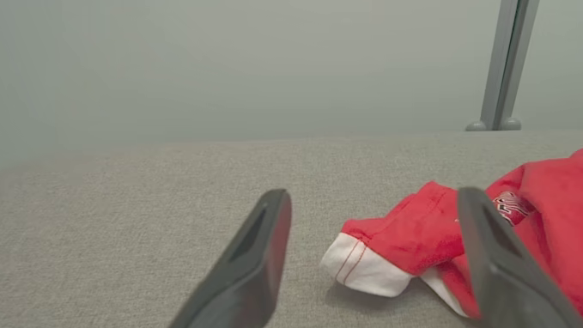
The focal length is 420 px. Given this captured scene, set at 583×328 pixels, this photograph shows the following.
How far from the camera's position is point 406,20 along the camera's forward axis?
0.654 meters

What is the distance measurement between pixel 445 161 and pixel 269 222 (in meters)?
0.330

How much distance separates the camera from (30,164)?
480 mm

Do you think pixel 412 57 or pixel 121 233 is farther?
pixel 412 57

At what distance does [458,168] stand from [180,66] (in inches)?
19.51

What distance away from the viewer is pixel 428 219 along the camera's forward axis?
0.240 meters

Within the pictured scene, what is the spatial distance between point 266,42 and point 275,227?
62.7 centimetres

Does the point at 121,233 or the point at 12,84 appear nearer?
the point at 121,233

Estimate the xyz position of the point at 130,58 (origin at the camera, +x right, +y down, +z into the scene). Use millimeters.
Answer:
(-240, -161, 712)

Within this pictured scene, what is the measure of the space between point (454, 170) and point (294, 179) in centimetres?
14.7

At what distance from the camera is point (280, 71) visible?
0.710 meters

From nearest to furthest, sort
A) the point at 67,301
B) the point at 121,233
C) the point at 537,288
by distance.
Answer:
the point at 537,288 → the point at 67,301 → the point at 121,233

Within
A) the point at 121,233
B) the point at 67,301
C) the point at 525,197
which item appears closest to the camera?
the point at 525,197

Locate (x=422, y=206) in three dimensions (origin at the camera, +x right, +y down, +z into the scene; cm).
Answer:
(7.9, 2.6, 25.0)

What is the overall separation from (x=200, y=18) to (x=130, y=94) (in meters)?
0.173

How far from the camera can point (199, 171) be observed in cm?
41.4

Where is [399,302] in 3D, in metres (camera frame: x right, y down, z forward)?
(0.065, 0.084, 0.247)

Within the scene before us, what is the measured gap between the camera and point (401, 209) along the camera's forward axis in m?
0.252

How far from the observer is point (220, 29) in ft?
2.235

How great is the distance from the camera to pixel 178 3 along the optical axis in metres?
0.665

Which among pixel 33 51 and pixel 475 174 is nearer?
pixel 475 174

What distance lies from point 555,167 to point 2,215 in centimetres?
42.7

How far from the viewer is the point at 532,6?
63.4cm
